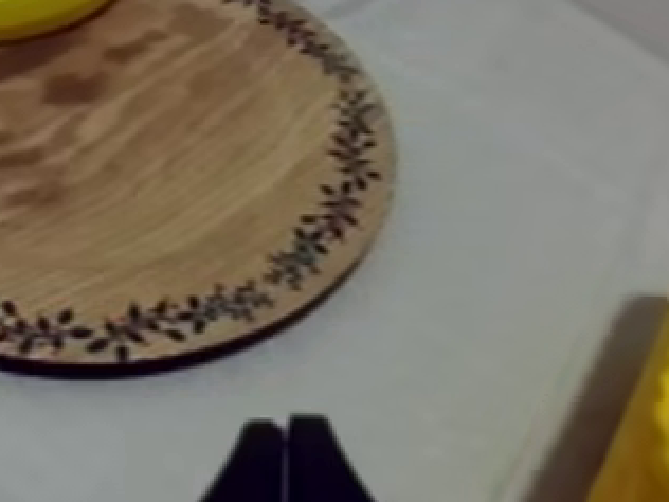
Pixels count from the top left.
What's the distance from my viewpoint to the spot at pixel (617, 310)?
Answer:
408 mm
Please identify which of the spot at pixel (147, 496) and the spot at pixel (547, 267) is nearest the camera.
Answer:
The spot at pixel (147, 496)
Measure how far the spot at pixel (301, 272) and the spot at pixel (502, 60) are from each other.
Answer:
259 mm
